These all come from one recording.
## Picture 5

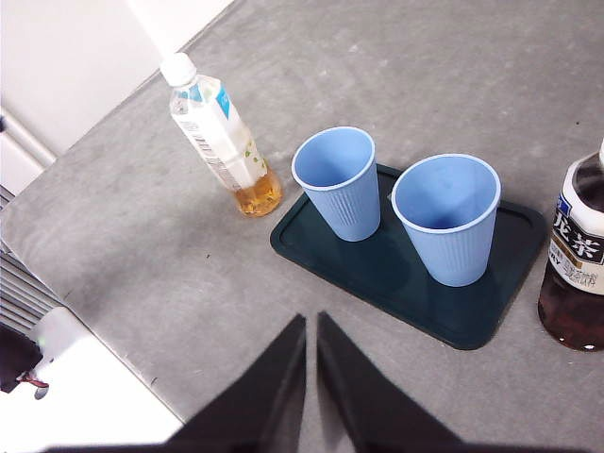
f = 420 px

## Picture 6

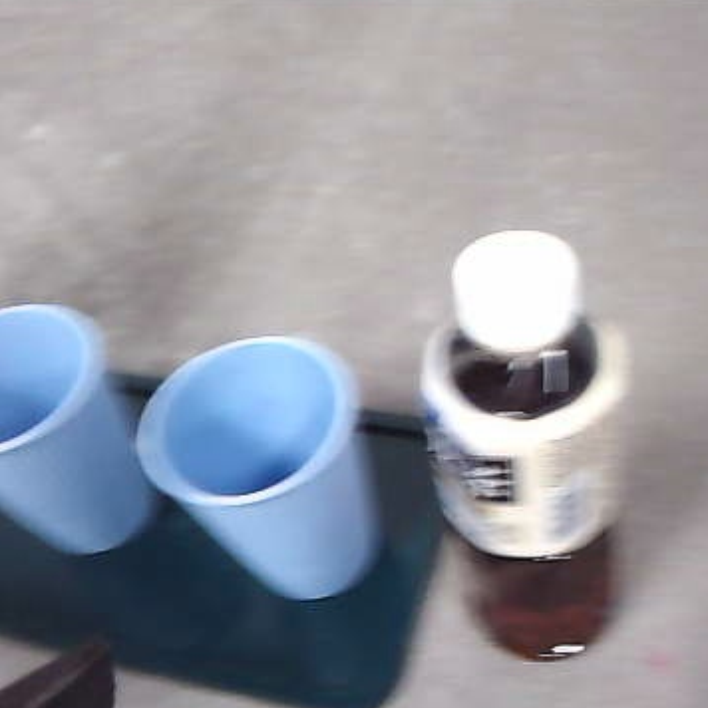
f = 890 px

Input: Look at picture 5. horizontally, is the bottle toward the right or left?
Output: Left
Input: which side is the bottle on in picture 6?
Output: Right
